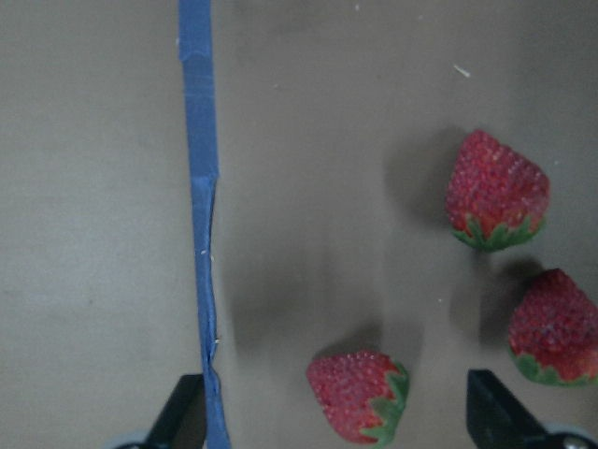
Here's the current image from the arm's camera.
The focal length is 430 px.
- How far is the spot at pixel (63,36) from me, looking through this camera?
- Around 14 centimetres.
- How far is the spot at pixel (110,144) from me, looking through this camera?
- Around 14 centimetres.
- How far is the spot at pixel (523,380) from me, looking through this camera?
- Around 17 centimetres.
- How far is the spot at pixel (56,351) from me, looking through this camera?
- Around 16 centimetres.
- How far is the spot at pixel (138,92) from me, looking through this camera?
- Around 14 centimetres.
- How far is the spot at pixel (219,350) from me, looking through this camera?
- Around 16 centimetres.
